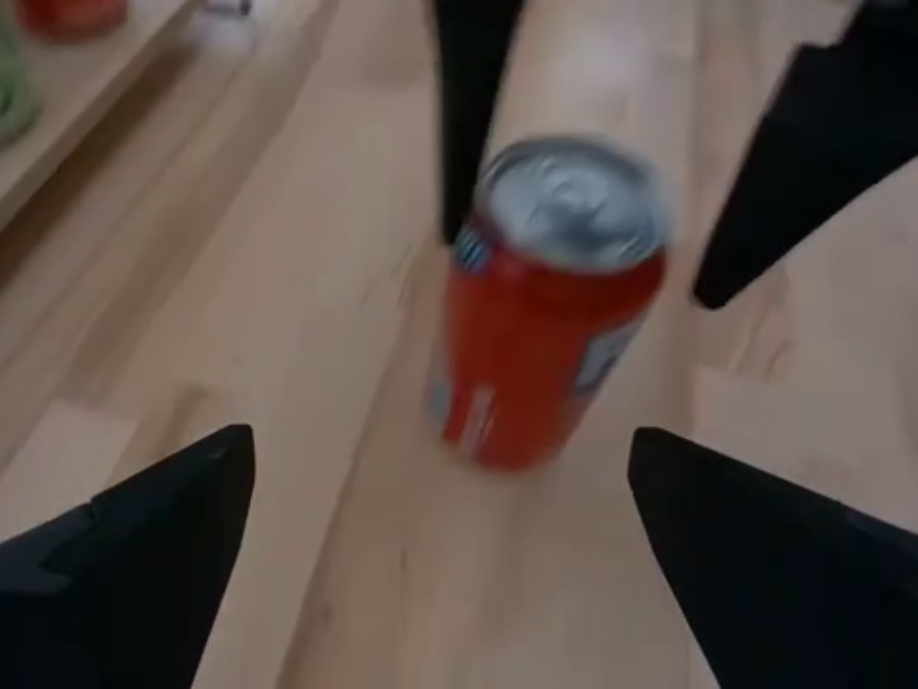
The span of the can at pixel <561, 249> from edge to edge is 2.2in.
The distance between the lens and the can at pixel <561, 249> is 6.5in.
